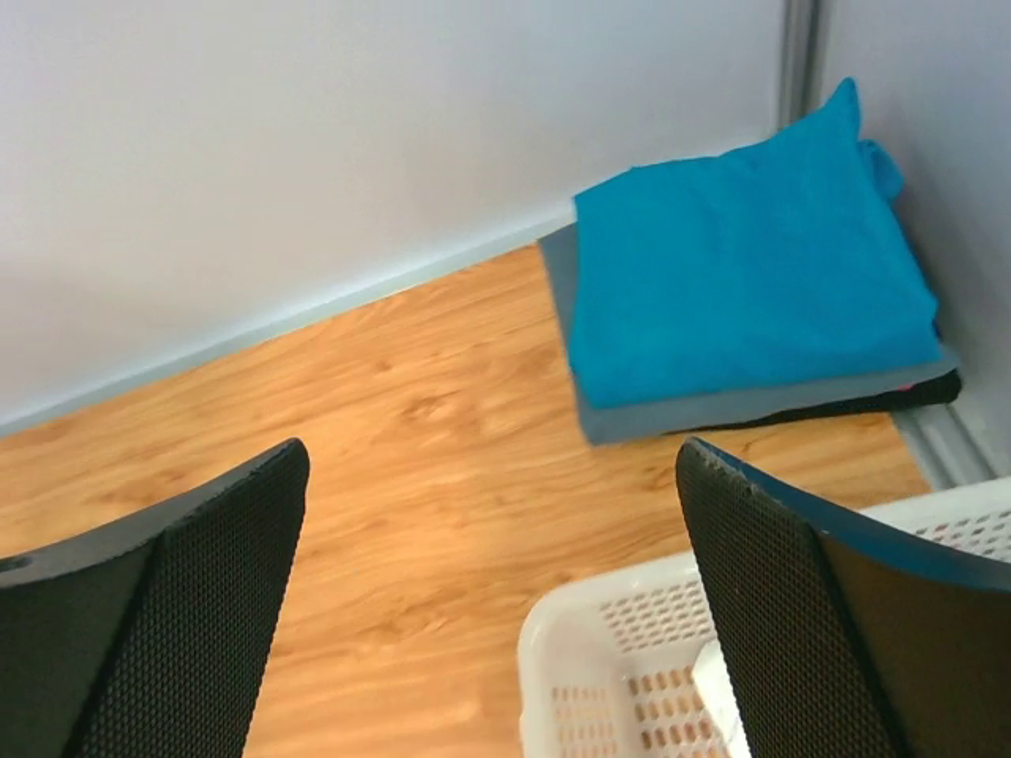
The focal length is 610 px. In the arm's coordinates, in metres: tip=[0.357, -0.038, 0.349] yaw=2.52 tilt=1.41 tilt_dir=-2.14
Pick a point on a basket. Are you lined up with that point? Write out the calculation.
Basket: at (601, 634)
Spot straight below the gripper: (639, 626)
Error right in the picture ≈ -0.023 m
Error up in the picture ≈ -0.003 m
Picture right, in the arm's axes = (cos(yaw), sin(yaw)) = (cos(2.52), sin(2.52)) = (-0.813, 0.582)
Picture up, in the arm's axes = (-sin(yaw), cos(yaw)) = (-0.582, -0.813)
Move = error right × picture right + error up × picture up = -0.023 × (-0.813, 0.582) + (-0.003) × (-0.582, -0.813) = (0.020, -0.011) m
Goal = tip + move = (0.357, -0.038) + (0.020, -0.011) = (0.377, -0.049) m
Length of the move = √(0.020² + (-0.011)²) = 0.023 m
Lined up (within 0.02 m)? 0.023 ≥ 0.02, so no
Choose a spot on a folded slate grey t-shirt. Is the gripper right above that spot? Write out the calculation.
Folded slate grey t-shirt: at (695, 414)
Spot straight below the gripper: (639, 626)
Error right in the picture ≈ 0.054 m
Error up in the picture ≈ 0.130 m
Picture right, in the arm's axes = (cos(yaw), sin(yaw)) = (cos(2.52), sin(2.52)) = (-0.813, 0.582)
Picture up, in the arm's axes = (-sin(yaw), cos(yaw)) = (-0.582, -0.813)
Move = error right × picture right + error up × picture up = 0.054 × (-0.813, 0.582) + 0.130 × (-0.582, -0.813) = (-0.120, -0.074) m
Goal = tip + move = (0.357, -0.038) + (-0.120, -0.074) = (0.237, -0.112) m
Length of the move = √((-0.120)² + (-0.074)²) = 0.141 m
Lined up (within 0.02 m)? 0.141 ≥ 0.02, so no
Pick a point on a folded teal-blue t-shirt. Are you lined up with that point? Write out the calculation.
Folded teal-blue t-shirt: at (743, 269)
Spot straight below the gripper: (639, 626)
Error right in the picture ≈ 0.101 m
Error up in the picture ≈ 0.213 m
Picture right, in the arm's axes = (cos(yaw), sin(yaw)) = (cos(2.52), sin(2.52)) = (-0.813, 0.582)
Picture up, in the arm's axes = (-sin(yaw), cos(yaw)) = (-0.582, -0.813)
Move = error right × picture right + error up × picture up = 0.101 × (-0.813, 0.582) + 0.213 × (-0.582, -0.813) = (-0.206, -0.114) m
Goal = tip + move = (0.357, -0.038) + (-0.206, -0.114) = (0.151, -0.152) m
Length of the move = √((-0.206)² + (-0.114)²) = 0.235 m
Lined up (within 0.02 m)? 0.235 ≥ 0.02, so no
